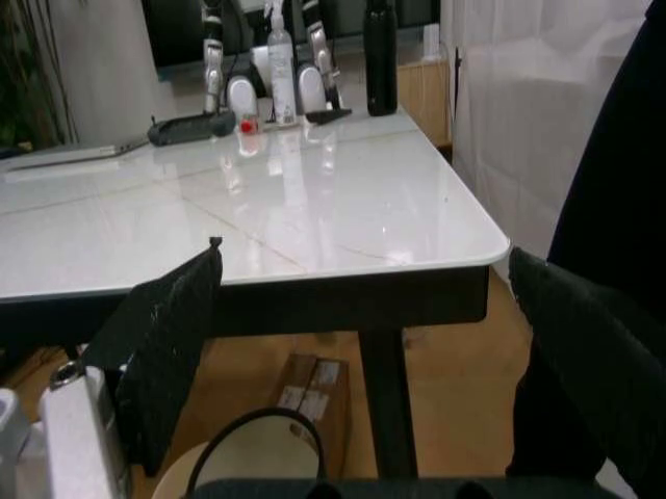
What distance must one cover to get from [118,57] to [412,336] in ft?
8.66

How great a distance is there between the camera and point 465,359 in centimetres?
132.6

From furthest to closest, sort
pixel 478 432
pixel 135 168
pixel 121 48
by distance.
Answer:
pixel 121 48 > pixel 478 432 > pixel 135 168

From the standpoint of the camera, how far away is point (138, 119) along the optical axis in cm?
265.8

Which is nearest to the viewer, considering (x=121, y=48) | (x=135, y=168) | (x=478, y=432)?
(x=135, y=168)

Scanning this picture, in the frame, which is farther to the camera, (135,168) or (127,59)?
(127,59)

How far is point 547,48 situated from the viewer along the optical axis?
1.15 metres

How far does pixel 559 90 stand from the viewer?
1.10m

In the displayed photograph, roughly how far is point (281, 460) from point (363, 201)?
0.49 m

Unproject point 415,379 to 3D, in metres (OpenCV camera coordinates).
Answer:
(0.320, 0.366, 1.271)

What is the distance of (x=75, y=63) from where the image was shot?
257.0 cm

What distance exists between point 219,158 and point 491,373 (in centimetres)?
113.3

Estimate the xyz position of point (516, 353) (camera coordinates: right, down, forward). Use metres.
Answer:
(0.727, 0.303, 1.311)

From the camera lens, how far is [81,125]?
8.894 feet

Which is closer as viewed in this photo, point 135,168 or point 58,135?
point 135,168

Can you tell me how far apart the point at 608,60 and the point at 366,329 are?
1058 millimetres

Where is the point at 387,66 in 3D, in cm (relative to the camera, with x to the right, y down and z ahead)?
(12.2, -30.1, 72.8)

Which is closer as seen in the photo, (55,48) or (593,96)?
(593,96)

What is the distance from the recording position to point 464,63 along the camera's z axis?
73.75 inches

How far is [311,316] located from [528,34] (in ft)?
4.66

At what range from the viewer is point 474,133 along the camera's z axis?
180.7 centimetres

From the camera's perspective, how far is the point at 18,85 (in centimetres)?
230.7

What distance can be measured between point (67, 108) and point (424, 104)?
2.72 metres
